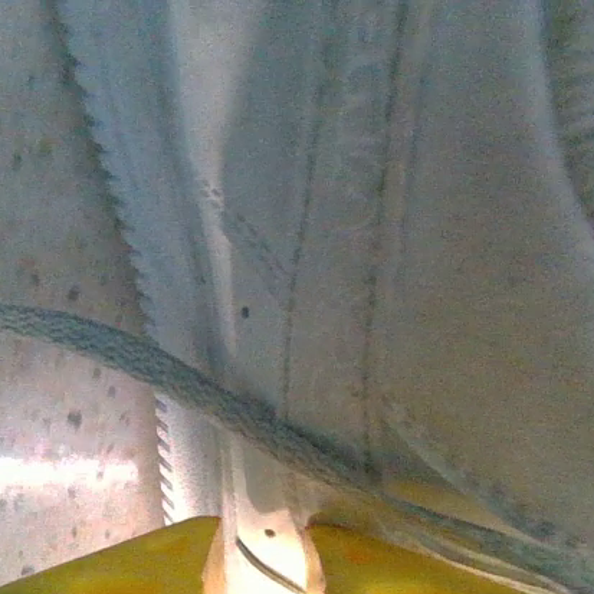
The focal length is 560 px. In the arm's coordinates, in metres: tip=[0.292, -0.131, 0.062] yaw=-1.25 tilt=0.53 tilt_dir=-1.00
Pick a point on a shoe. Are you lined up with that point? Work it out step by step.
Shoe: pixel (397, 202)
Spot straight below the gripper: (177, 442)
Offset right in the image: about 0.026 m
Offset up in the image: about 0.055 m
Image right, in the arm's axes = (cos(yaw), sin(yaw)) = (cos(-1.25), sin(-1.25)) = (0.315, -0.949)
Image up, in the arm's axes = (-sin(yaw), cos(yaw)) = (0.949, 0.315)
Move = offset right * image right + offset up * image up = 0.026 * (0.315, -0.949) + 0.055 * (0.949, 0.315) = (0.060, -0.007) m
New position = tip + move = (0.292, -0.131) + (0.060, -0.007) = (0.352, -0.138) m
Length of the move = sqrt(0.060^2 + (-0.007)^2) = 0.060 m
Lined up (within 0.02 m)? 0.060 >= 0.02, so no
